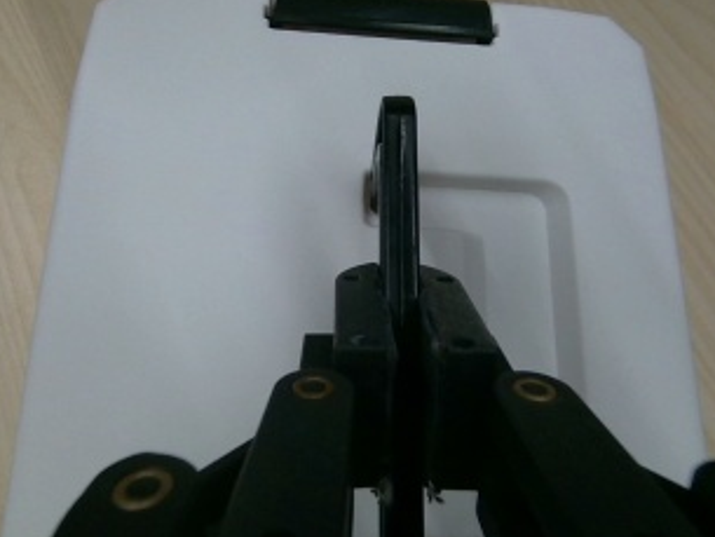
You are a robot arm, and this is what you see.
> What's the spatial distance between the spot located at <198, 221> and the spot at <116, 193>? Use millimeters. Answer in JSON.
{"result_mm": 21}
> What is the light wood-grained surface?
It looks like a tabletop.
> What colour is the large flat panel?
The large flat panel is white.
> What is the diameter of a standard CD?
12 centimetres
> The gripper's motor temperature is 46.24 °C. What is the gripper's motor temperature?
46.24 °C
> Where along the depth axis is the spot located at <198, 221>, counting from the camera? Use millimeters. Answer in JSON.
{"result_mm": 119}
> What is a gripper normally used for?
It is used for grasping and holding objects.
